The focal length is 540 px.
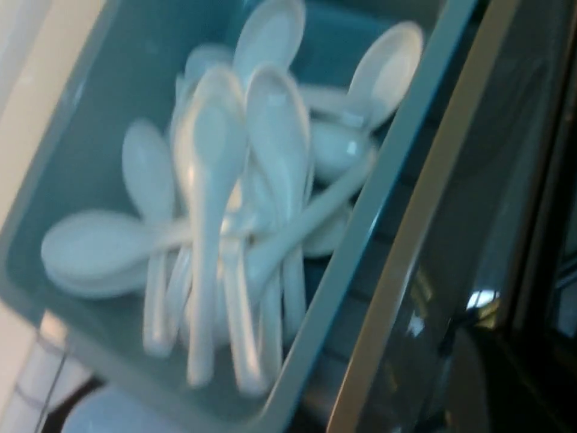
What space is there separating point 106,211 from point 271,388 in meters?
0.169

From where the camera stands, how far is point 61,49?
0.484m

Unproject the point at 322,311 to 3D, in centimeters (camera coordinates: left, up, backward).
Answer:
(-1.6, -4.6, -26.2)

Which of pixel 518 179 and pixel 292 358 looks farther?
pixel 518 179

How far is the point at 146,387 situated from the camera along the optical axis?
0.291 m

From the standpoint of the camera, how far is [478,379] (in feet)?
0.289

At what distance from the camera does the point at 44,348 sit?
1.392 feet

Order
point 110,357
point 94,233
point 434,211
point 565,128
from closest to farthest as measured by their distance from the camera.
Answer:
point 565,128, point 434,211, point 110,357, point 94,233

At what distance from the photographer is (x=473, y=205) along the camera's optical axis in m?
0.290

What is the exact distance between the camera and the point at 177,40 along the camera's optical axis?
0.400 meters

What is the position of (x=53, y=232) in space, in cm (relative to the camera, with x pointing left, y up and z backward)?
(15.1, -1.0, -35.8)

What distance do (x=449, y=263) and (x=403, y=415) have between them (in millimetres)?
84

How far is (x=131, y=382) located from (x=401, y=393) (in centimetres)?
14.3

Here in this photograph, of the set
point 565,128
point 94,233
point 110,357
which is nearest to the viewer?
point 565,128

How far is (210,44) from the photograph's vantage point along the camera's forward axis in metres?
0.416

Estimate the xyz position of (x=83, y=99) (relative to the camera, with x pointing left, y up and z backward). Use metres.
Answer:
(0.133, 0.076, -0.362)

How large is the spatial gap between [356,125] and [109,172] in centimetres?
17.7

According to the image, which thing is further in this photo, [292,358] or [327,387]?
[327,387]

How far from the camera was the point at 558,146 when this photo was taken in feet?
0.321

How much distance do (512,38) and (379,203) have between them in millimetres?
104

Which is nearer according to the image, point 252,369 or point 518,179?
point 252,369

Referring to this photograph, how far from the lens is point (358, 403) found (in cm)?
24.4

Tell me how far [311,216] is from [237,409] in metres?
0.114
